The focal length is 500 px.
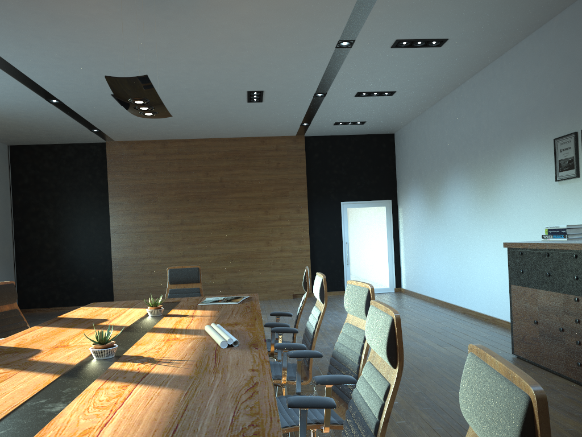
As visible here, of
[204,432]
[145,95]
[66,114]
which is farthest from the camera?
[66,114]

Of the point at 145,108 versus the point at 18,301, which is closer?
the point at 145,108

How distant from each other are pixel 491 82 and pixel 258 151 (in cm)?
560

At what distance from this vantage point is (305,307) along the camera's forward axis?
32.7ft

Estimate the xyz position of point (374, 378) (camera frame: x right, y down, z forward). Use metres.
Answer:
(0.32, 0.53, 1.94)

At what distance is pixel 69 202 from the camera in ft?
36.7

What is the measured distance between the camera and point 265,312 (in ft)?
31.3

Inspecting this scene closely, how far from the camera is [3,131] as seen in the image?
9727 millimetres

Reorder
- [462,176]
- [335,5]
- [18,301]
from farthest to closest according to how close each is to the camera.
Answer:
[18,301] > [462,176] > [335,5]

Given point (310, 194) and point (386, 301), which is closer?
point (386, 301)

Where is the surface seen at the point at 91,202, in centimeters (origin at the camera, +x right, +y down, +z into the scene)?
(-445, -88, 1122)

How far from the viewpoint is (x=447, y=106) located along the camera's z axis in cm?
867

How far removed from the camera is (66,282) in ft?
36.7

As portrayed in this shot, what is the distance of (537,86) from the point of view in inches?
237

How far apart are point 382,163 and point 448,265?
367 centimetres

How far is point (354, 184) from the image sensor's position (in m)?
11.7

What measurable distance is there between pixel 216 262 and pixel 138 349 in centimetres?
850

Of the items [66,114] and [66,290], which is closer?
[66,114]

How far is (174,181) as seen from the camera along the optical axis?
11273mm

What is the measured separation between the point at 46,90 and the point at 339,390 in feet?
21.8

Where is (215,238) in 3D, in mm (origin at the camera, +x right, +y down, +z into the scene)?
(-1710, -70, 11349)

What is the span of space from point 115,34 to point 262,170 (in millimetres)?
6067

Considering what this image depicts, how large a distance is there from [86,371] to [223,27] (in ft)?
13.9
